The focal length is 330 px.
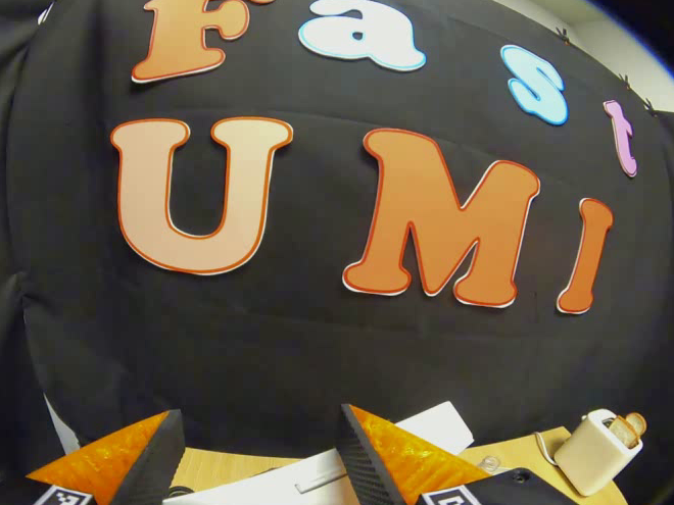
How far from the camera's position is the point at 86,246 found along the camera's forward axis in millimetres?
510

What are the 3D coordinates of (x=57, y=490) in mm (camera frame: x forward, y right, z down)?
(40, -72, 75)

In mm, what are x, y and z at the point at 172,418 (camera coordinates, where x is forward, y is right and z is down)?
(116, -72, 86)

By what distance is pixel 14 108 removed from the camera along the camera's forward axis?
0.38m

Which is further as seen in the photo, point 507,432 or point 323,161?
point 507,432

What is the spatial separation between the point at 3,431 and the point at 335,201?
884 mm

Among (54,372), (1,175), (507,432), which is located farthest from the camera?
(507,432)

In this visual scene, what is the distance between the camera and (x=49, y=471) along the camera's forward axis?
50 mm

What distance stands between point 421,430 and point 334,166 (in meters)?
0.45

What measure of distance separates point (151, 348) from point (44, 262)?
1.058 ft

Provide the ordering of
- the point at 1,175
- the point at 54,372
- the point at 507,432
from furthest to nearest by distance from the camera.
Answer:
the point at 507,432
the point at 54,372
the point at 1,175

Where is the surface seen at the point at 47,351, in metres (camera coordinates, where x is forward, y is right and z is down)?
(0.498, -0.657, 0.250)

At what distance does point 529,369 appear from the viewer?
25.23 inches

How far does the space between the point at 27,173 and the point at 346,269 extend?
26.94 inches

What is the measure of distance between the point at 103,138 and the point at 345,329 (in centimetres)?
61.2

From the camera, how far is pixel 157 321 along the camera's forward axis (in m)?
0.54

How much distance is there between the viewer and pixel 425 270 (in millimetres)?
553

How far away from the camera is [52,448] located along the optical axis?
45.6cm

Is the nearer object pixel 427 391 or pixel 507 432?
pixel 427 391

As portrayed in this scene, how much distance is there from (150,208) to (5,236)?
1.187 ft

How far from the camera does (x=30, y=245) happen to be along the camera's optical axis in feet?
1.50

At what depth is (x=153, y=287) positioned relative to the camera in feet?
1.74
